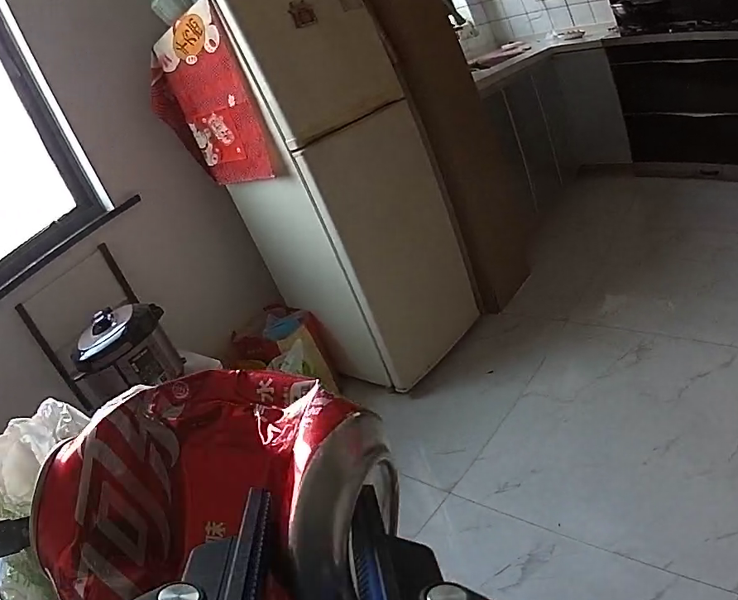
**I want to know how far point 625,372 is from the camera. [m] Answer in a sentence.**
The camera is 1.41 m from point 625,372.

**Which one's further back, point 533,350 or the crushed red can at 177,507? Answer in a sentence.**
I'd go with point 533,350.

**How far do you reckon point 533,350 is from the crushed red can at 177,507 in m? Answer in a sentence.**
That's roughly 1.64 m.

**Is point 502,5 less than 7 m out from the lens? Return a boolean.**
True

**What distance is point 655,411 from the camera at in m? Answer in a sentence.**
It's roughly 1.23 m from the lens.

**At what distance from the camera does point 558,290 appear in m? Tell me briefly.**
1.90 m or so.

**What margin of depth does point 643,319 have over point 237,36 in m? Tell me briefly.**
0.42 m farther.

